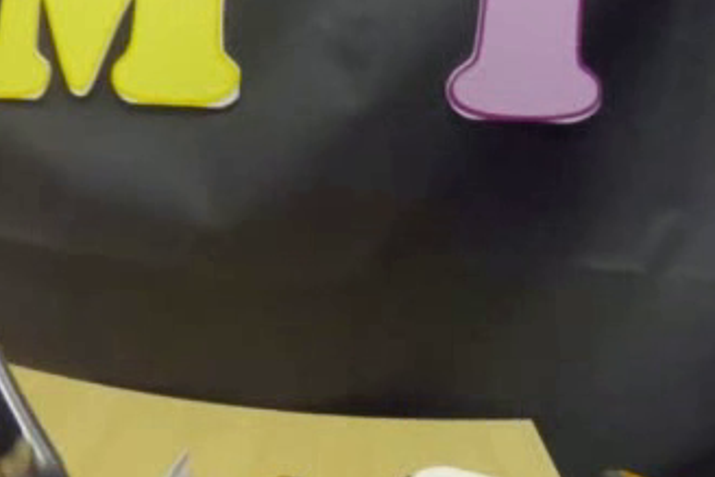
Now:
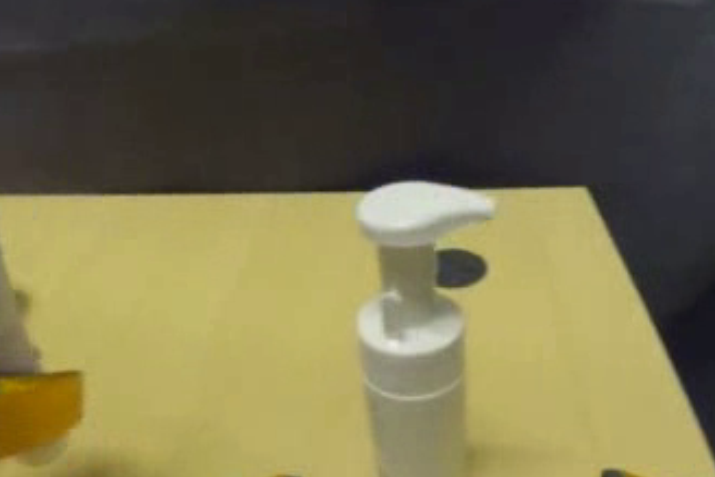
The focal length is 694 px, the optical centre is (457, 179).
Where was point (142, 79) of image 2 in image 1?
[152, 296]
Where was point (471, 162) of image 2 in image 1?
[438, 394]
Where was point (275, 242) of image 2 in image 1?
[269, 457]
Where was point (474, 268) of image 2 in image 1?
out of view
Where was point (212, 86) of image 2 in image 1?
[217, 312]
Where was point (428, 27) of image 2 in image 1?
[413, 283]
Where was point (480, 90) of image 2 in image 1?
[452, 338]
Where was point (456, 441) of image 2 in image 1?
out of view
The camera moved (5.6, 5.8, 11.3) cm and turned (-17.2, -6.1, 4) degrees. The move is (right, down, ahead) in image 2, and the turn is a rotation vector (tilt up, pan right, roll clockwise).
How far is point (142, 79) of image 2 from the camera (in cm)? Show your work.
In image 1: (152, 296)
Lens distortion: too large to triangulate
Depth ≈ 61.6 cm
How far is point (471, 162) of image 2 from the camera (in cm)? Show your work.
In image 1: (438, 394)
Lens distortion: too large to triangulate
Depth ≈ 64.2 cm
